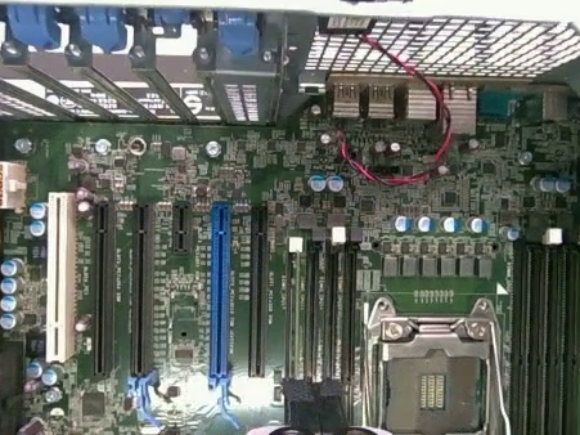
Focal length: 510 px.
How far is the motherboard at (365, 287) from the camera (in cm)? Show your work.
True size ~ 30.6 cm
Edge pixels: (6, 307), (571, 277)
Size in pixels = sqrt((571 - 6)**2 + (307 - 277)**2) = 566 px
Distance from the camera = focal length * true size / size in pixels = 510 * 30.6 / 566 = 27.6 cm
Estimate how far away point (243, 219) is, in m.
0.275
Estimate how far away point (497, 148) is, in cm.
28.2
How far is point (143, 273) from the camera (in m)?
0.265
